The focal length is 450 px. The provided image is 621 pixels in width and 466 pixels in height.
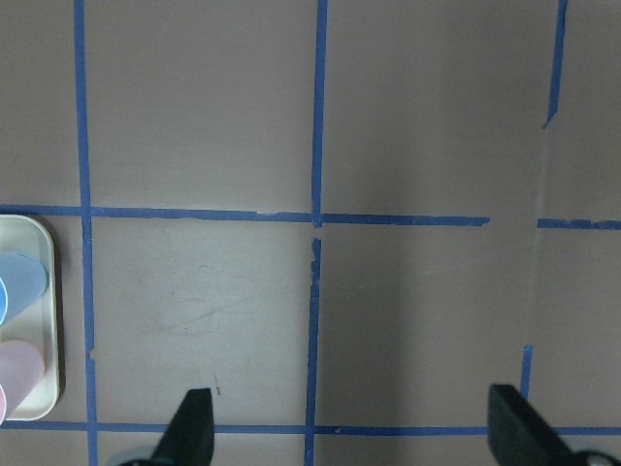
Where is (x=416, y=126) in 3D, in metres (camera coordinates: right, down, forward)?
(0.108, -0.113, 0.469)

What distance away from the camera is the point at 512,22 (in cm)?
45.8

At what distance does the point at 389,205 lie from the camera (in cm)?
47.8

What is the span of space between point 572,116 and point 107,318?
0.540 m

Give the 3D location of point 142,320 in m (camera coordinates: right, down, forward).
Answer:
(-0.185, 0.093, 0.487)

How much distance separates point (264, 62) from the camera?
45.6 centimetres

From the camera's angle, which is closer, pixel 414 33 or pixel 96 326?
pixel 414 33

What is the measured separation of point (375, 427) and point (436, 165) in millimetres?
300

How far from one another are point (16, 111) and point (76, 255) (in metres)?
0.157

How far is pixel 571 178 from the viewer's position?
0.480 meters

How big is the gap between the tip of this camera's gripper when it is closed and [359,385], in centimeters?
36.3

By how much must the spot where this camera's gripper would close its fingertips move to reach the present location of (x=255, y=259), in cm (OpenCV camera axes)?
(-7.4, -3.1, 32.2)

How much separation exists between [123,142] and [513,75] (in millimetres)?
408

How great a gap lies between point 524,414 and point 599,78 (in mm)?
471

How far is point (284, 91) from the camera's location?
18.12 inches

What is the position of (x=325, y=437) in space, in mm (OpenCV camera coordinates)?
(14, 230, 510)

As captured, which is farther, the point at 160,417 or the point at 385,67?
the point at 160,417

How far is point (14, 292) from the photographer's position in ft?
1.330

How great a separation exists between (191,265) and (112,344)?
0.407 ft

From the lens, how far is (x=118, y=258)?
477 mm

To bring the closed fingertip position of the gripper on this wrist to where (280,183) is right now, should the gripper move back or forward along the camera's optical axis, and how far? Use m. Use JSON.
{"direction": "forward", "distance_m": 0.312}

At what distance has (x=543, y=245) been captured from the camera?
0.489 meters

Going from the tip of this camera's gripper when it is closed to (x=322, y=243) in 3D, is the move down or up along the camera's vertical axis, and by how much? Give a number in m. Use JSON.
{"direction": "up", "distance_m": 0.049}

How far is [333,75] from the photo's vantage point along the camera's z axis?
1.508 feet
